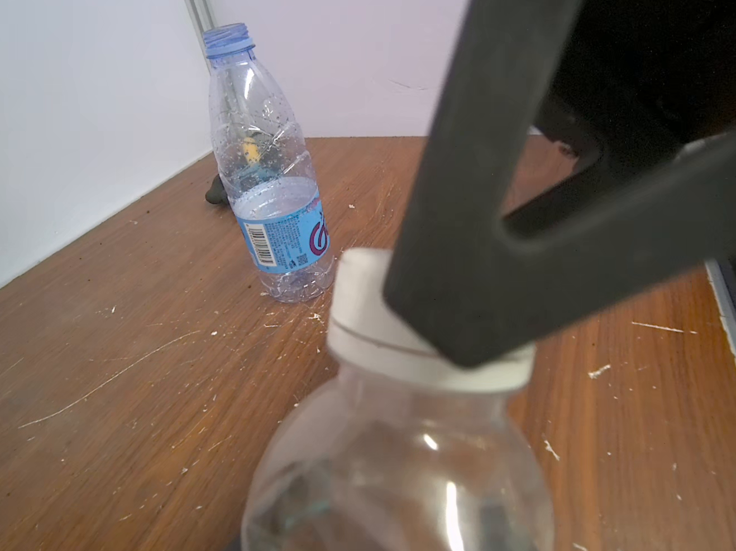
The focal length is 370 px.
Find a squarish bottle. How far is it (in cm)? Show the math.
Location: (259, 145)
Edges: (220, 177), (306, 149)
Apparent size = √((306 − 220)² + (177 − 149)²) = 90 px
Actual size ≈ 6.5 cm
Distance = focal length × actual size ÷ apparent size = 370 × 6.5 ÷ 90 = 26.7 cm
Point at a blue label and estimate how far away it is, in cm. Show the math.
Location: (285, 242)
Edges: (250, 250), (325, 224)
Apparent size = √((325 − 250)² + (250 − 224)²) = 79 px
Actual size ≈ 6.5 cm
Distance = focal length × actual size ÷ apparent size = 370 × 6.5 ÷ 79 = 30.4 cm
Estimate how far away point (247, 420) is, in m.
0.260
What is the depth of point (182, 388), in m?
0.289
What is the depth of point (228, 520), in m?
0.213
